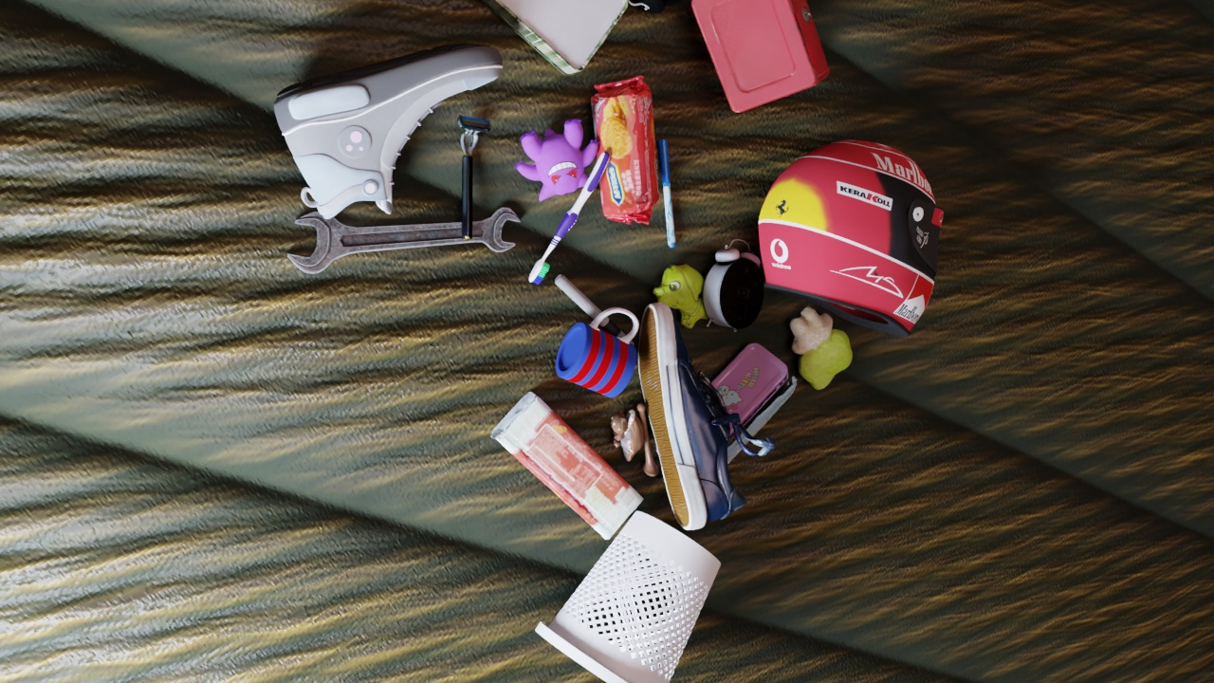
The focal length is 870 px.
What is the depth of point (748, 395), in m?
1.179
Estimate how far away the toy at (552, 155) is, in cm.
105.6
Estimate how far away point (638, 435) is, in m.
1.147
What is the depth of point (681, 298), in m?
1.147
